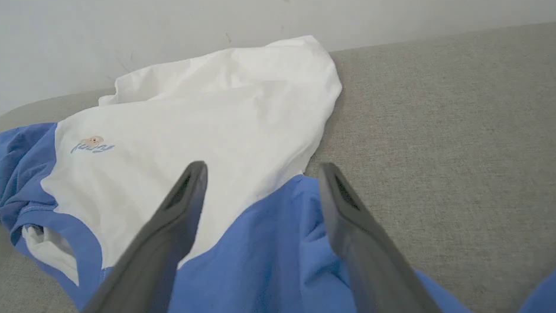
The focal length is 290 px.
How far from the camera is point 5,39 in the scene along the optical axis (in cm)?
60.1

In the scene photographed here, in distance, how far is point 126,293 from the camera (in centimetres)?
6.2

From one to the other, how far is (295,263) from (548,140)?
0.716 ft

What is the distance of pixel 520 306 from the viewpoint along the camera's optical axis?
165 mm

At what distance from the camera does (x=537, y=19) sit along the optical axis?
1.500 ft

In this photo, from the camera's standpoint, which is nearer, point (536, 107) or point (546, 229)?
point (546, 229)

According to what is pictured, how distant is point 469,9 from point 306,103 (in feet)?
1.19

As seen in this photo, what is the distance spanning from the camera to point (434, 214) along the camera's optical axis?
0.21m

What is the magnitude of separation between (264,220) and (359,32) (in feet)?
1.40

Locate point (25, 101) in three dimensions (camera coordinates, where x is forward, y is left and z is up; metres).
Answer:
(0.749, 0.704, 0.151)

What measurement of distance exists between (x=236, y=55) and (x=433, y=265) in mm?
321

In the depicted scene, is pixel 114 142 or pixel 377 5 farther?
pixel 377 5

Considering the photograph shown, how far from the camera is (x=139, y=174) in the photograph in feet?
0.96

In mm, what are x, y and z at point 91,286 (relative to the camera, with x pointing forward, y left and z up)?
(200, 130, -91)

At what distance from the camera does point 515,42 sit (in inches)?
13.21

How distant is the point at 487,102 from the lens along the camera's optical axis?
268mm

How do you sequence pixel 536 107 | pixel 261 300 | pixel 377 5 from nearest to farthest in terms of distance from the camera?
pixel 261 300 → pixel 536 107 → pixel 377 5

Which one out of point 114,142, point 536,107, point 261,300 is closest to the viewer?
point 261,300

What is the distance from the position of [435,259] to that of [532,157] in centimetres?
11.6

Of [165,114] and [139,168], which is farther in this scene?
[165,114]

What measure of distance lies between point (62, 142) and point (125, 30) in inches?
12.17

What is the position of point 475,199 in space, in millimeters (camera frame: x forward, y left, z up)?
(208, -136, -30)

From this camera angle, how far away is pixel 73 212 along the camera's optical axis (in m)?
0.27
